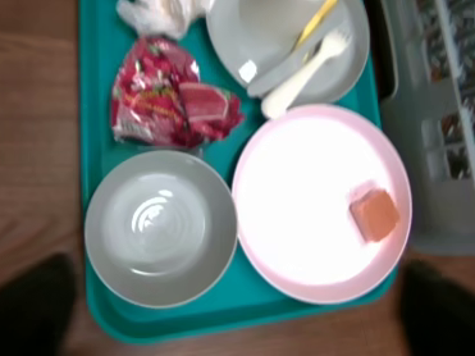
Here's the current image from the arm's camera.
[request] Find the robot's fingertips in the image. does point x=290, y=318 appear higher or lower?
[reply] Point x=290, y=318 is lower in the image.
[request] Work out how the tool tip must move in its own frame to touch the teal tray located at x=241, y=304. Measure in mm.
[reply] Shift 3mm right, 240mm down and 198mm forward.
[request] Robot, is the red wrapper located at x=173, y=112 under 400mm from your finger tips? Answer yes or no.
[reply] Yes.
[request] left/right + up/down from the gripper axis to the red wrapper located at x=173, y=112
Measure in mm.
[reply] It's 57mm left and 78mm down in the gripper's frame.
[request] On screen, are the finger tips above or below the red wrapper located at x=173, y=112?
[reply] The finger tips appear below the red wrapper located at x=173, y=112 in the image.
